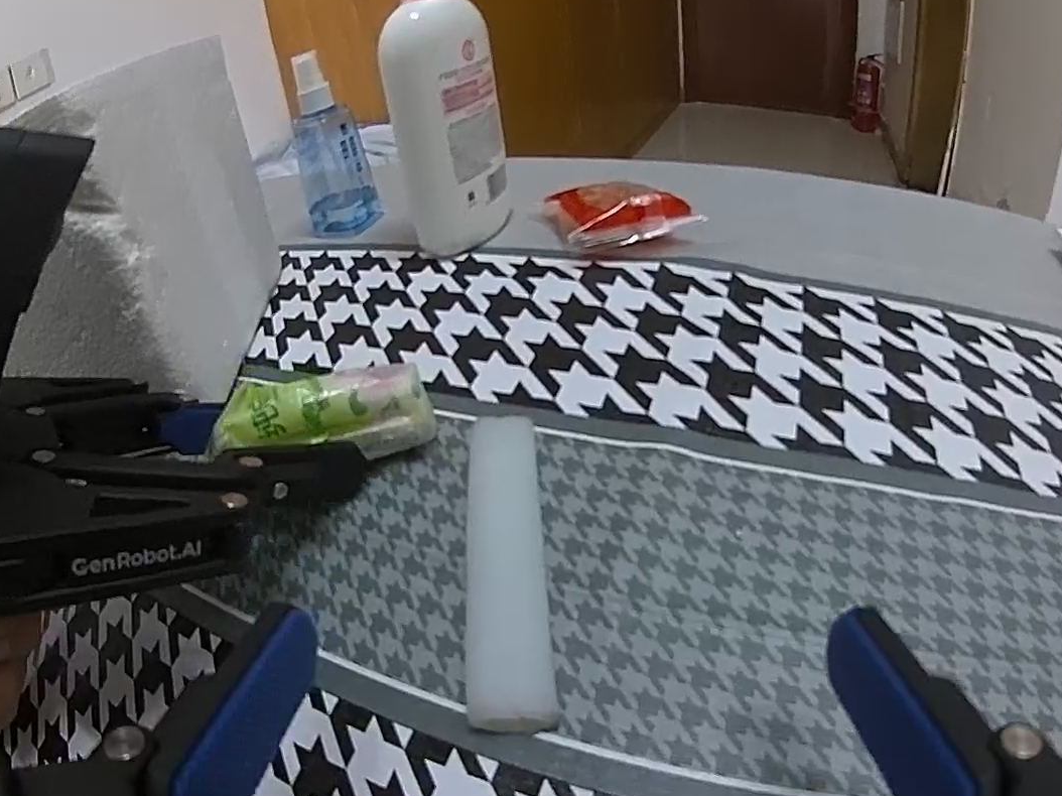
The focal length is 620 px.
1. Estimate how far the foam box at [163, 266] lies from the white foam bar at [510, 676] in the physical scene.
Close to 8.0 inches.
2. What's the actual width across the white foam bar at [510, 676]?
0.8 inches or so.
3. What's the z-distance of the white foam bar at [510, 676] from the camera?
The white foam bar at [510, 676] sits about 5.6 inches away.
